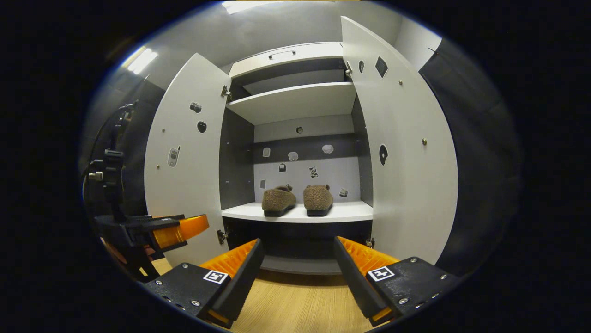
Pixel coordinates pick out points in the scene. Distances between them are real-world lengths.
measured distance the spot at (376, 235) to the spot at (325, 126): 56.4 cm
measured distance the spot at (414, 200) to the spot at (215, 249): 52.5 cm
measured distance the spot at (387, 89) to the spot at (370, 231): 36.4 cm
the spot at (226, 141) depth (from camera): 49.5 cm
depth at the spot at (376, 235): 27.0 cm
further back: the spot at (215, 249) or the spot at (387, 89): the spot at (215, 249)
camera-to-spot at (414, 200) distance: 13.6 cm
